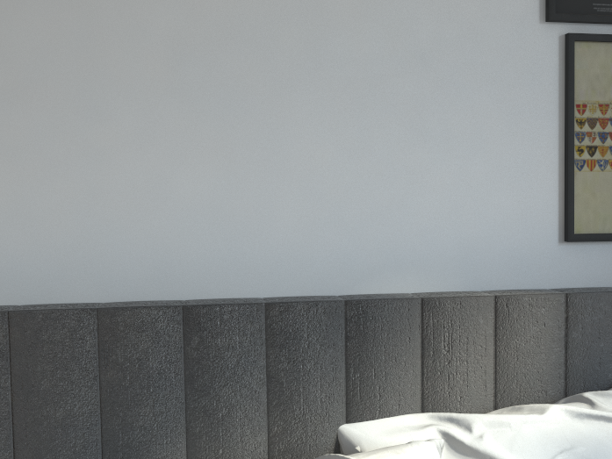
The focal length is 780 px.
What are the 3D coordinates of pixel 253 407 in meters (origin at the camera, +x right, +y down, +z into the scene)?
(-0.11, 0.37, 1.63)

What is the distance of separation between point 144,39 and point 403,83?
1.94ft

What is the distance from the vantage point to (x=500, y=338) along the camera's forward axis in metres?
1.69

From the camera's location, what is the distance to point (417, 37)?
1823mm

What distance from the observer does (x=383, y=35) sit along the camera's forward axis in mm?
1813

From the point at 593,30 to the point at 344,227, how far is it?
0.78m

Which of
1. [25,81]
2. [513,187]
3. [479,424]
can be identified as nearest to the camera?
[479,424]

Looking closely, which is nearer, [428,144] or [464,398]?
[464,398]

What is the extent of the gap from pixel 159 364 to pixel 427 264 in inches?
26.0

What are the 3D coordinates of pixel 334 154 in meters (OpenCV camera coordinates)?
(0.07, -0.17, 1.80)

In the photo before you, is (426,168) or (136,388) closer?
(136,388)

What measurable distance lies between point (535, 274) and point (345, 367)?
0.55 meters

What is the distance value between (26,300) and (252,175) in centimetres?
56

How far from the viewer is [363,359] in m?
1.66

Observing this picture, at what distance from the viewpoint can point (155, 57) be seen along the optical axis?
5.75 feet

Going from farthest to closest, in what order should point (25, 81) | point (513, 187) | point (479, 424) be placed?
point (513, 187)
point (25, 81)
point (479, 424)

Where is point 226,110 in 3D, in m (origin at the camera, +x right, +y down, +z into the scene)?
(-0.18, -0.27, 1.77)

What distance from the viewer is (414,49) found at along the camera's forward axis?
182 cm

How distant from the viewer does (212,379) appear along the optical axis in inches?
63.7

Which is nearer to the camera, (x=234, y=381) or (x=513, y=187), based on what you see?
(x=234, y=381)

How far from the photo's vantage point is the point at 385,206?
1.82 m

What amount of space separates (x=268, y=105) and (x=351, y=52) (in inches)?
9.1

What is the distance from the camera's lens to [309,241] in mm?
1802
